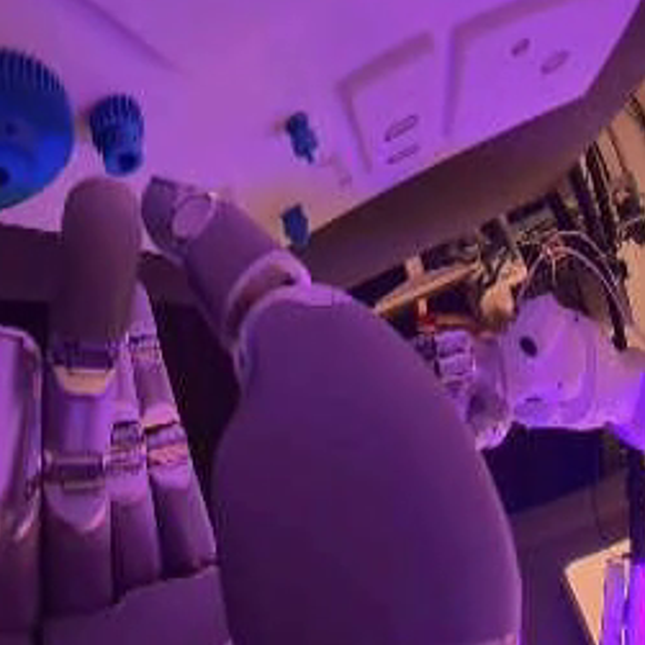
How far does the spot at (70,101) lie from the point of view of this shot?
9.5 centimetres

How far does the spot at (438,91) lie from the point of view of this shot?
19.9 centimetres

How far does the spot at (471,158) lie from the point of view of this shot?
32.7 centimetres

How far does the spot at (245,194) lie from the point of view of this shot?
22.7 centimetres

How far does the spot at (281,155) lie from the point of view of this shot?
20.4 centimetres

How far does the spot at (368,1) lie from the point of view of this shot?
12.3 centimetres

